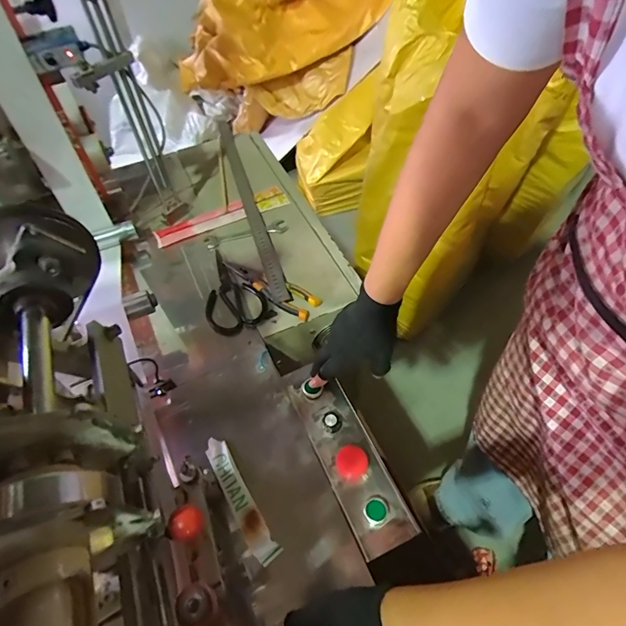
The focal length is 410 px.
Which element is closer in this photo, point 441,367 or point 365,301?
point 365,301

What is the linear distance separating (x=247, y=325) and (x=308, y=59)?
4.374ft

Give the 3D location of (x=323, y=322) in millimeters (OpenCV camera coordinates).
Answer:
(18, 15, 683)

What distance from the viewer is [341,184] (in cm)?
153.7

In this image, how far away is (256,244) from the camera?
0.741 m

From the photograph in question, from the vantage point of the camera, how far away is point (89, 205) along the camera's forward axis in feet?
2.353

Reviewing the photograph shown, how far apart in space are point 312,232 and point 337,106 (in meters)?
0.883

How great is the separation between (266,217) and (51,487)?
0.645 m

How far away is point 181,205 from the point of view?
81.7cm

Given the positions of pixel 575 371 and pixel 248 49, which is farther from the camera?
pixel 248 49

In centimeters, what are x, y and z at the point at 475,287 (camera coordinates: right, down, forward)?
(52.5, -8.3, 132.7)

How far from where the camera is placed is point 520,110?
0.348 metres

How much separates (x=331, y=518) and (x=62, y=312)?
0.370m

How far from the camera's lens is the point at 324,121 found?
144.1 cm

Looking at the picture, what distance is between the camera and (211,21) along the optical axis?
5.291 feet

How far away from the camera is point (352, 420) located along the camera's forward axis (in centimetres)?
56.2

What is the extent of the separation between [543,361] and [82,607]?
1.793 ft

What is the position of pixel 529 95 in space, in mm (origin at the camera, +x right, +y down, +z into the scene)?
(178, -179, 337)

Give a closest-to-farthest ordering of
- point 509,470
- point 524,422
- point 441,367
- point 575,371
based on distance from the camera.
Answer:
1. point 575,371
2. point 524,422
3. point 509,470
4. point 441,367

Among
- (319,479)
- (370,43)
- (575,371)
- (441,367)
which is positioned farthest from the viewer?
(370,43)

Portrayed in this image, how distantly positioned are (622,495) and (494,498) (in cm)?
36.9

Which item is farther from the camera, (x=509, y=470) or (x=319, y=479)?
(x=509, y=470)

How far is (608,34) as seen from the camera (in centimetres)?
23.5
